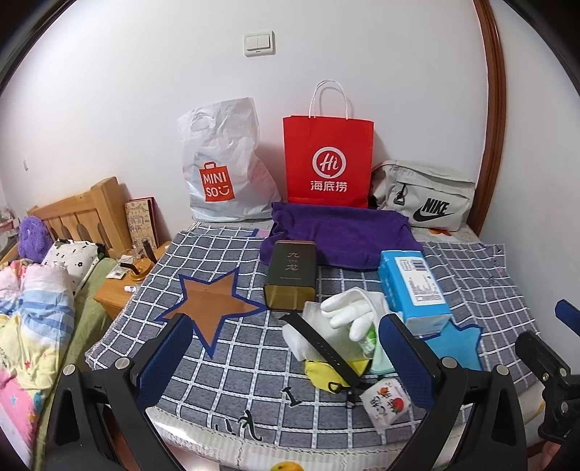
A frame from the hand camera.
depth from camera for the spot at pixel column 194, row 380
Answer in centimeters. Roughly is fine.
25 centimeters

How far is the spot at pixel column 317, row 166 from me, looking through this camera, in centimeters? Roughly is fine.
54 centimeters

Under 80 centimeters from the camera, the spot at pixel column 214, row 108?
Yes

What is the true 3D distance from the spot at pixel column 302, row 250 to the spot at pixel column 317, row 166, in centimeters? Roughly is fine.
27 centimeters

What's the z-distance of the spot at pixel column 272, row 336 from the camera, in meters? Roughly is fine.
0.32 meters

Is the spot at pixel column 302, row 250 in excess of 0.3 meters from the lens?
Yes

